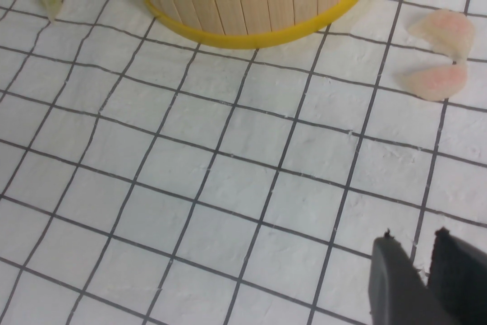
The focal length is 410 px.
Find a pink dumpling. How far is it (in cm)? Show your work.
Position in the image: (435, 81)
Edge pixels: (430, 67), (437, 101)
Span in the image = sqrt((437 - 430)^2 + (101 - 67)^2) = 35 px
True span: about 2.6 cm
Distance from the camera = focal length * true span / span in the image = 410 * 2.6 / 35 = 30.5 cm
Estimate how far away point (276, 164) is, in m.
0.29
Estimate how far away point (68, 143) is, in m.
0.33
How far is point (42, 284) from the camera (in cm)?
28.5
